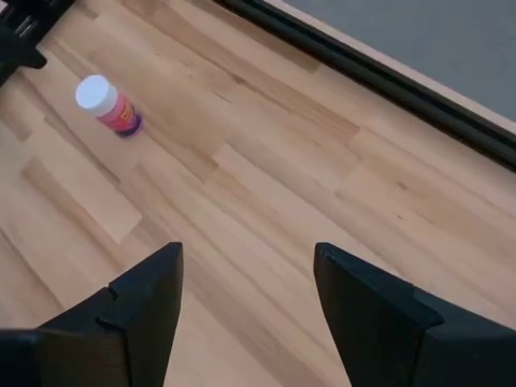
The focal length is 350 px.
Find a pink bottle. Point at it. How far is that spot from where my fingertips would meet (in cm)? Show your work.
Where the fingertips would meet: pixel (254, 255), depth: about 10.9 cm
Pink bottle: pixel (106, 103), depth: about 35.1 cm
Ahead = object depth - fingertip depth = 35.1 - 10.9 = 24.2 cm
Right of the fingertips: about -12.5 cm
Down from the fingertips: about -11.1 cm
Straight-line distance = sqrt(ahead^2 + right^2 + down^2) = sqrt(24.2^2 + (-12.5)^2 + (-11.1)^2) = 29.4 cm
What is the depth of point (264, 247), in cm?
34.6
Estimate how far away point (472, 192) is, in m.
0.310
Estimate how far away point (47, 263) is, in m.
0.406
